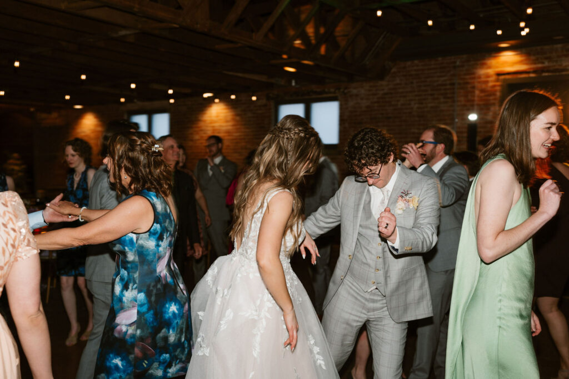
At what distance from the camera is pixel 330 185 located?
17.6 ft

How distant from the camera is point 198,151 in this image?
12.1m

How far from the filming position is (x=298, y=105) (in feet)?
35.3

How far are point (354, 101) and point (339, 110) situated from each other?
15.4 inches

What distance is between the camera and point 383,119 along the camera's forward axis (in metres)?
9.38

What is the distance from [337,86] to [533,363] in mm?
8598

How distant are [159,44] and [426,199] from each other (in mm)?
5557

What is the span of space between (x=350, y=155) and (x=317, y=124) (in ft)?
26.3

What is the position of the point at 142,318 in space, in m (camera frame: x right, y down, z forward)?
(-0.65, 0.60, 2.20)

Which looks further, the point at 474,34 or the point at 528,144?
the point at 474,34

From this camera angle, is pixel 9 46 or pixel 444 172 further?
pixel 9 46

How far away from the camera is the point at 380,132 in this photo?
8.45 ft

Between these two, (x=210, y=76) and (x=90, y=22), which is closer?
(x=90, y=22)

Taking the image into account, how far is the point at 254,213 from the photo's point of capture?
206 centimetres

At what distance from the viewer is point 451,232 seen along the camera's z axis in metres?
3.44

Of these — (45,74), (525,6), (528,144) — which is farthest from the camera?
(45,74)

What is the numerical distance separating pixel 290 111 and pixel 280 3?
15.3ft

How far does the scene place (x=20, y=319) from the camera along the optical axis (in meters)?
1.45

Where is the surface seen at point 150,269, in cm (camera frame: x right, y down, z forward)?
(-62, 37, 223)

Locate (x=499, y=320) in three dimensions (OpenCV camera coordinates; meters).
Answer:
(0.86, 0.52, 1.91)

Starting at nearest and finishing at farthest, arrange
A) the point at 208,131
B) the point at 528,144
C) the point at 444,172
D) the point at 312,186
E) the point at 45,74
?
1. the point at 528,144
2. the point at 444,172
3. the point at 312,186
4. the point at 45,74
5. the point at 208,131

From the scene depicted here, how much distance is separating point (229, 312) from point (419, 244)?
1.01 metres

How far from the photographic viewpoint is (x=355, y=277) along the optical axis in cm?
270
